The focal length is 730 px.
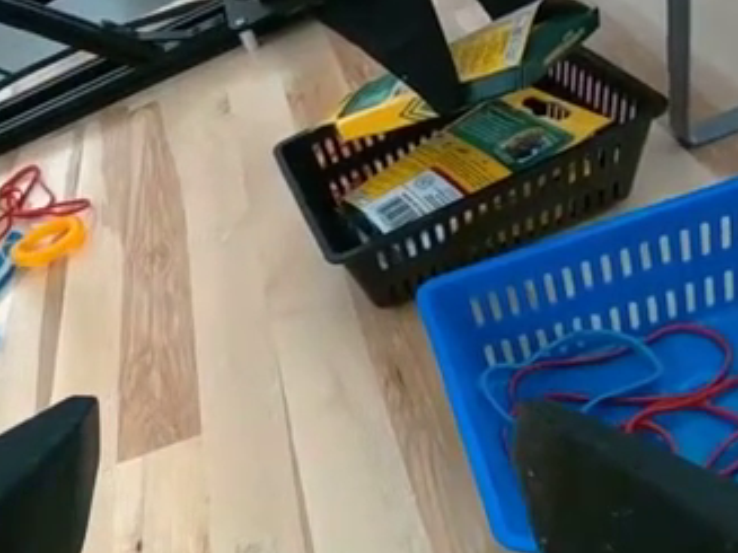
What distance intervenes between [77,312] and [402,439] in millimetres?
235

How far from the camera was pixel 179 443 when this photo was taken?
33.9 cm

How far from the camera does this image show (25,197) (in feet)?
1.84

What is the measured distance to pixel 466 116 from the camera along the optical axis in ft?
1.35

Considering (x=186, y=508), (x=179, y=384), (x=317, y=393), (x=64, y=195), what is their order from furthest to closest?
1. (x=64, y=195)
2. (x=179, y=384)
3. (x=317, y=393)
4. (x=186, y=508)

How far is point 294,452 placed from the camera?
0.32 m

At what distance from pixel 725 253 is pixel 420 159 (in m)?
0.15

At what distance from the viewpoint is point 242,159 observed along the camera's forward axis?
50.4cm

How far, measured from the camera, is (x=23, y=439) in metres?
0.08

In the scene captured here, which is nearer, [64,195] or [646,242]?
[646,242]

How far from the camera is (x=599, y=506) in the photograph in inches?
3.53

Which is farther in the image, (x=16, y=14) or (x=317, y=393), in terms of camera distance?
(x=16, y=14)

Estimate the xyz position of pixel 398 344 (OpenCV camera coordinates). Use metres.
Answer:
(0.012, 0.032, 0.348)

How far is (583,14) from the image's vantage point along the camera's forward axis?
0.31 metres

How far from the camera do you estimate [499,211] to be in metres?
0.33

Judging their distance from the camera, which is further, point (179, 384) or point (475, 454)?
point (179, 384)

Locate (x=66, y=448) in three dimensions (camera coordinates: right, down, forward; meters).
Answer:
(-0.037, 0.021, 0.084)

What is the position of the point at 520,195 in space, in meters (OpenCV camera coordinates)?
(0.063, -0.034, 0.331)

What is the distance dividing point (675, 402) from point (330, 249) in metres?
0.14

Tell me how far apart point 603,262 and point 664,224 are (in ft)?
0.08

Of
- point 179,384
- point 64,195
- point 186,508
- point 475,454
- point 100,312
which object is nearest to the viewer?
point 475,454

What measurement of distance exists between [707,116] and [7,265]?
1.447 ft

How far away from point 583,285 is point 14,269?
0.38m
